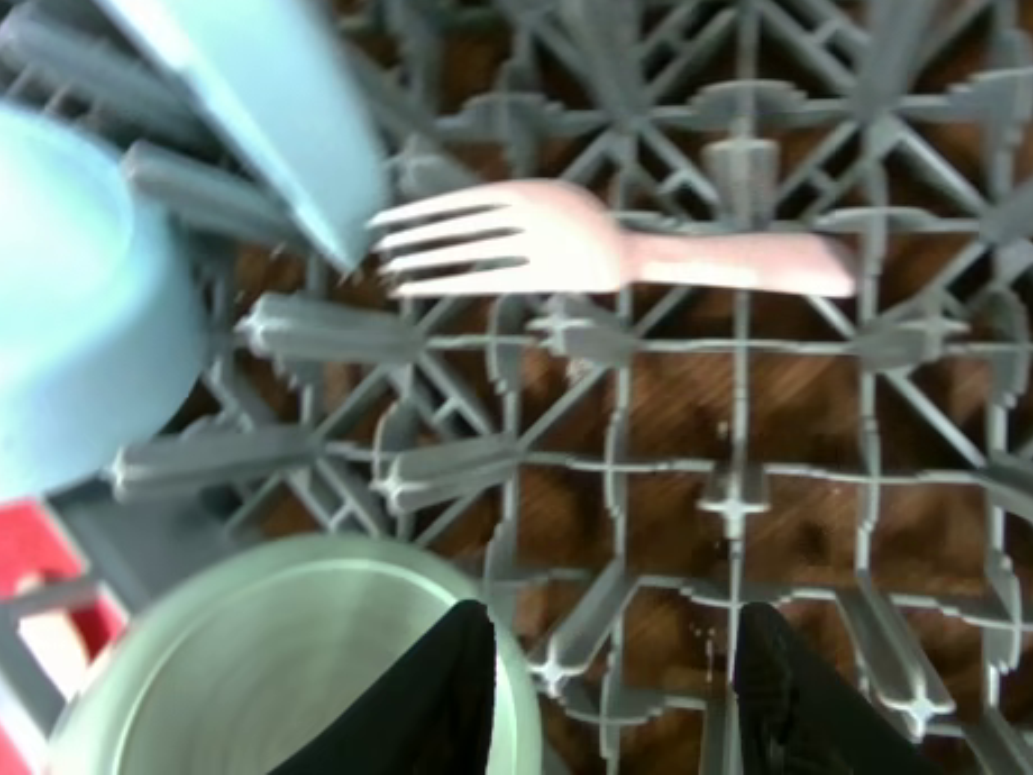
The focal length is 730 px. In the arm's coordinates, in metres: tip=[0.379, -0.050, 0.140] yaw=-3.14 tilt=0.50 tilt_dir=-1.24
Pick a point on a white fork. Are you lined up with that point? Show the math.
White fork: pixel (600, 252)
Going straight down, the gripper lands at: (691, 494)
Error right in the picture ≈ -0.013 m
Error up in the picture ≈ 0.061 m
Picture right, in the arm's axes = (cos(yaw), sin(yaw)) = (cos(-3.14), sin(-3.14)) = (-1.000, -0.002)
Picture up, in the arm's axes = (-sin(yaw), cos(yaw)) = (0.002, -1.000)
Move = error right × picture right + error up × picture up = -0.013 × (-1.000, -0.002) + 0.061 × (0.002, -1.000) = (0.013, -0.061) m
Target = tip + move = (0.379, -0.050) + (0.013, -0.061) = (0.392, -0.111) m
Distance to move = √(0.013² + (-0.061)²) = 0.062 m
Lined up (within 0.02 m)? 0.062 ≥ 0.02, so no
